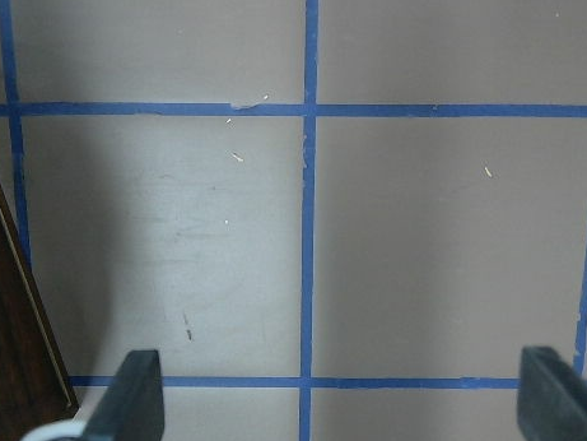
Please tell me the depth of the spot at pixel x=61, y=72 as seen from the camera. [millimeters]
Looks like 460 mm.
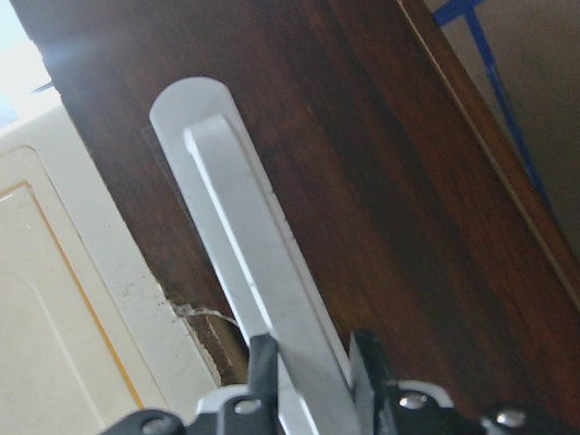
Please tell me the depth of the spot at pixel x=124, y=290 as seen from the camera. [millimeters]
Looks like 266 mm.
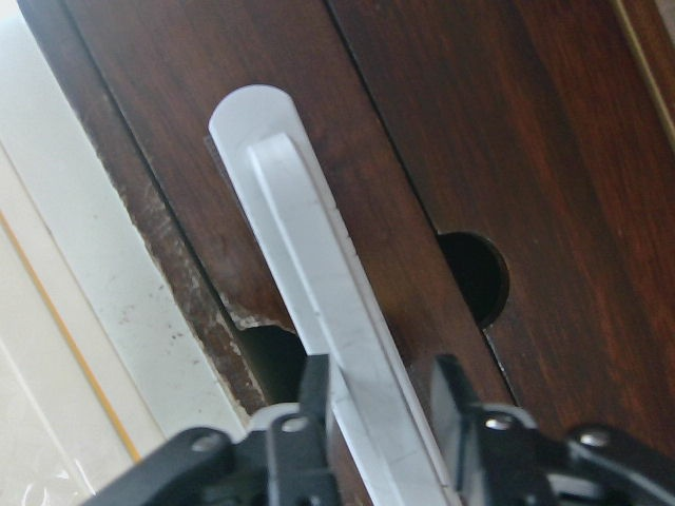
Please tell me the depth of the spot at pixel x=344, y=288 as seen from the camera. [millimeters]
Looks like 137 mm.
